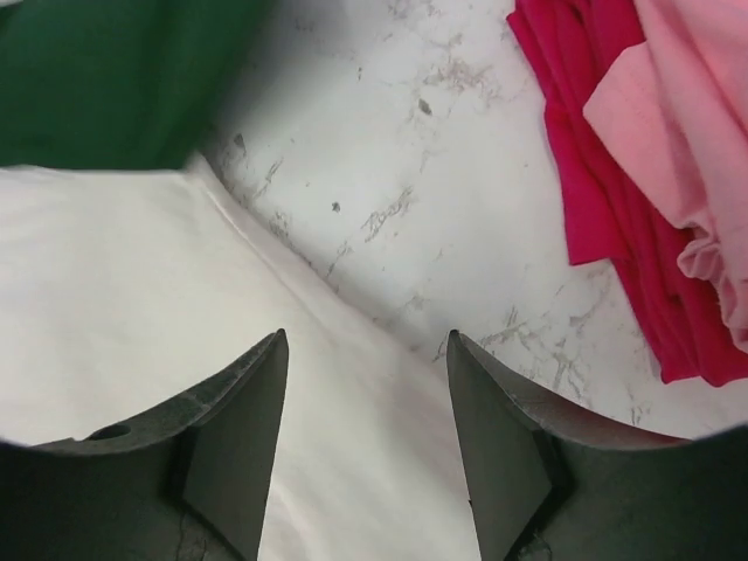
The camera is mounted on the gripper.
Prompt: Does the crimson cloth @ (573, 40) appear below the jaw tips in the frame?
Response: No.

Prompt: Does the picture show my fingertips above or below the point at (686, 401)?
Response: In the picture, the fingertips are above the point at (686, 401).

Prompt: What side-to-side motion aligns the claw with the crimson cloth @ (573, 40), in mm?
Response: Approximately 97 millimetres to the right.

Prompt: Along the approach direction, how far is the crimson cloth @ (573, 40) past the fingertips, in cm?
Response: The crimson cloth @ (573, 40): 14.2 centimetres.

